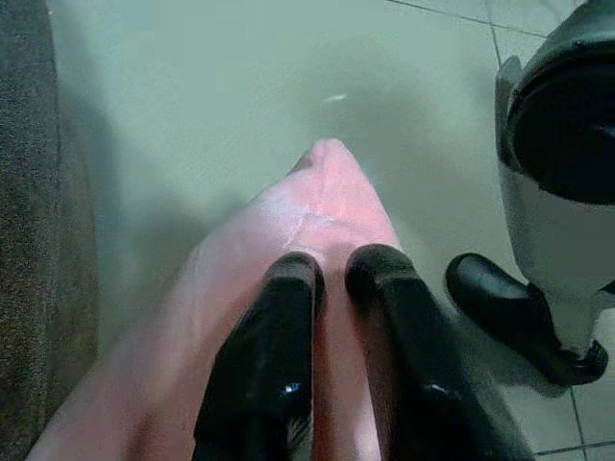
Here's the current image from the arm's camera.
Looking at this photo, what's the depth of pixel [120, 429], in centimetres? Close to 9.8 cm.
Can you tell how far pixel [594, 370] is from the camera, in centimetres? Approximately 44.4 cm.
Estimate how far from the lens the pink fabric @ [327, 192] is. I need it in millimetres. Looks like 148 mm.
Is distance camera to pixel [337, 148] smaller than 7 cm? No
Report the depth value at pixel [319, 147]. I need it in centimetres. About 16.4 cm.
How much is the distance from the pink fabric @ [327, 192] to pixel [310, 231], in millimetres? About 23 mm.
